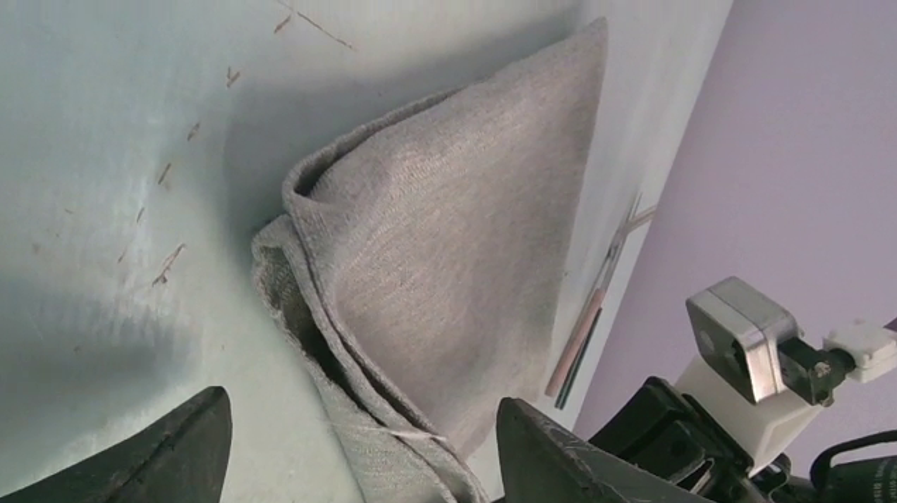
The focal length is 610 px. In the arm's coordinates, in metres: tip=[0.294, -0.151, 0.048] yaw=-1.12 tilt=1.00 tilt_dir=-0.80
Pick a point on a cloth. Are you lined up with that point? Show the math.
Cloth: pixel (409, 257)
Going straight down, the gripper lands at: (239, 356)
Error right in the image ≈ 0.081 m
Error up in the image ≈ -0.003 m
Image right, in the arm's axes = (cos(yaw), sin(yaw)) = (cos(-1.12), sin(-1.12)) = (0.436, -0.900)
Image up, in the arm's axes = (-sin(yaw), cos(yaw)) = (0.900, 0.436)
Move = error right × image right + error up × image up = 0.081 × (0.436, -0.900) + (-0.003) × (0.900, 0.436) = (0.033, -0.074) m
Target = tip + move = (0.294, -0.151) + (0.033, -0.074) = (0.327, -0.225) m
Length of the move = √(0.033² + (-0.074)²) = 0.081 m
Lined up (within 0.02 m)? 0.081 ≥ 0.02, so no
